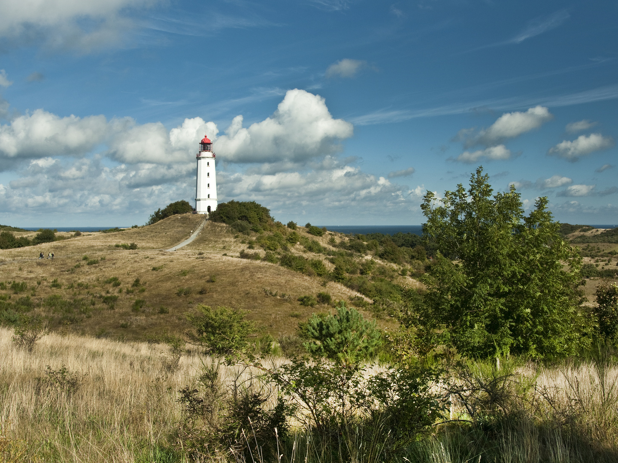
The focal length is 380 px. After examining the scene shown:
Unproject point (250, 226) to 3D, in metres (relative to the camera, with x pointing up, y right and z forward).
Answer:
(0.71, -8.75, 57.53)

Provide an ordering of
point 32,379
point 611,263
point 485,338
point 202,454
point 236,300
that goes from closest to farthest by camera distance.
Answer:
point 202,454, point 32,379, point 485,338, point 236,300, point 611,263

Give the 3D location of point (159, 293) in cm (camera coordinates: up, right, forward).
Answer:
(-468, -1119, 2904)

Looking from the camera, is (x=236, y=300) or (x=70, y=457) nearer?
(x=70, y=457)

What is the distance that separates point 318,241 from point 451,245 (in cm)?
4992

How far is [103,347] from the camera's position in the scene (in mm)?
11942

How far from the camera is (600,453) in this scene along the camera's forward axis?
134 inches

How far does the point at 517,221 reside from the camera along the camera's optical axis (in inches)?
409

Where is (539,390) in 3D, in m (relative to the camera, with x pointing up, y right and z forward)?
(-1.93, 2.78, 4.54)

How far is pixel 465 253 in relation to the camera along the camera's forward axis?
10.5 m

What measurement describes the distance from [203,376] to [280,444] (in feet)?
4.56

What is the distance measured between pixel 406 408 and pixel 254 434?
1.42 m

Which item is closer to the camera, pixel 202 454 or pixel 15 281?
pixel 202 454

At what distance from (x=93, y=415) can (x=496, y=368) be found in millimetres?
6389

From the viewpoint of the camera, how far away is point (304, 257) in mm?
47779

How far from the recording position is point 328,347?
14.0 metres

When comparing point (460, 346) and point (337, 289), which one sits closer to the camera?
point (460, 346)

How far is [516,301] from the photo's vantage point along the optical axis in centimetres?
961

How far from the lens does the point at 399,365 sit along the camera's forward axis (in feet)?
17.6

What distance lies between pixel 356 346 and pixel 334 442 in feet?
34.7

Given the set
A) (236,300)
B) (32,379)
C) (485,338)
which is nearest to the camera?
(32,379)

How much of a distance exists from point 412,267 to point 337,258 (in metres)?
13.1

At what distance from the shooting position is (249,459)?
365 cm
